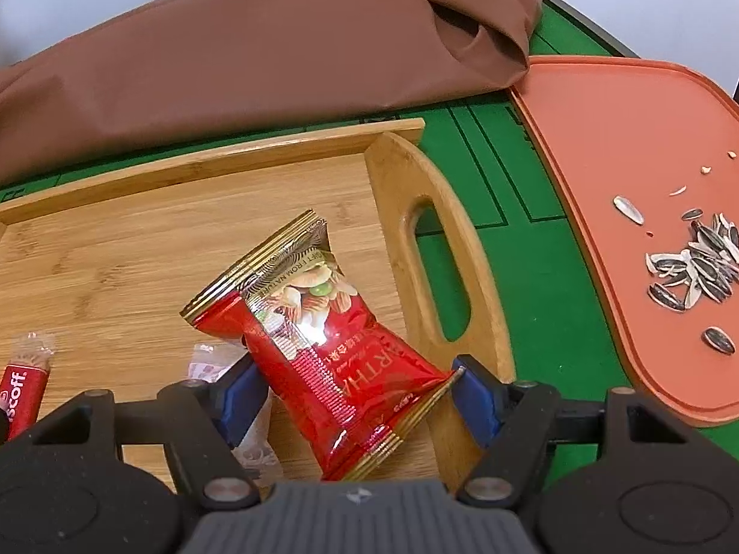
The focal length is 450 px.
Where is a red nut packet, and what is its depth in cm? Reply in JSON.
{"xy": [350, 384], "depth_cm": 12.2}
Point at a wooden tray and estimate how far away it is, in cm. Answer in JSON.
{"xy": [96, 261], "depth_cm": 24.4}
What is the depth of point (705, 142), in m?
0.288
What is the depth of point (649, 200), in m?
0.253
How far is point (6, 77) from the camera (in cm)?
31.1
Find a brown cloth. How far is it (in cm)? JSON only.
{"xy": [380, 17], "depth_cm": 36.0}
